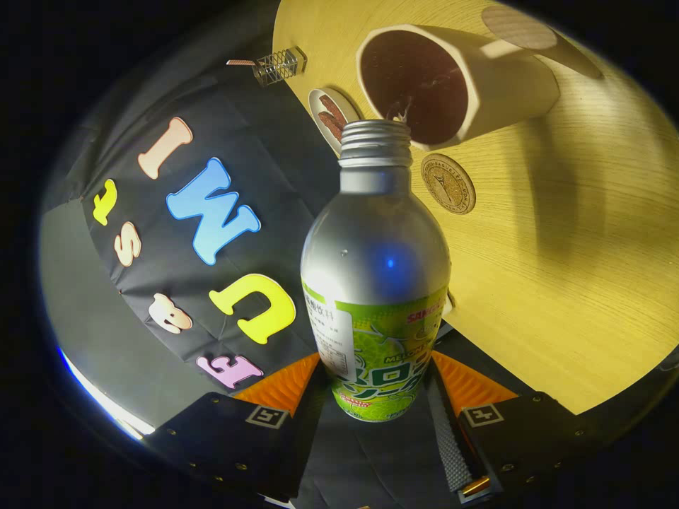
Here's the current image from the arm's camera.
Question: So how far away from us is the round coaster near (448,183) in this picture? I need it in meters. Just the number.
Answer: 0.256

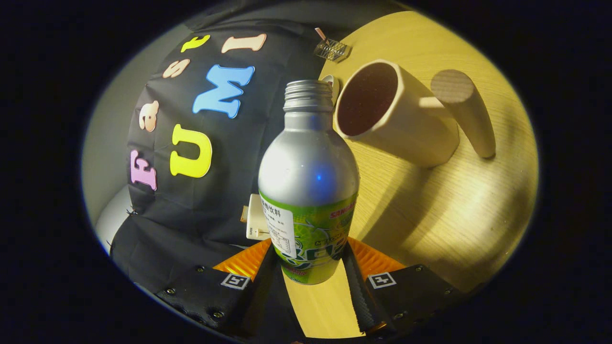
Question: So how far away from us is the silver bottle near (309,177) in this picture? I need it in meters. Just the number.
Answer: 0.073

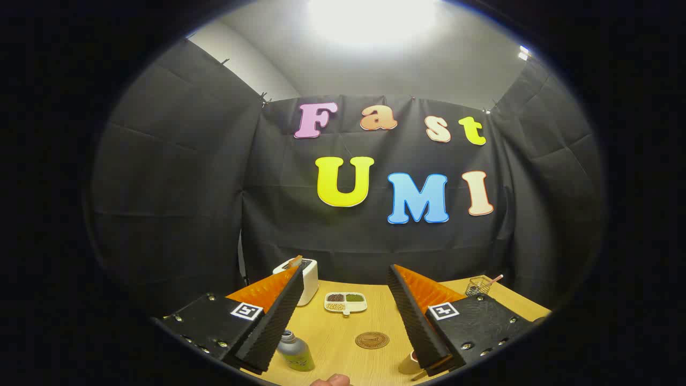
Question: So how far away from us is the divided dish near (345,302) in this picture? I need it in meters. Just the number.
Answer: 0.535

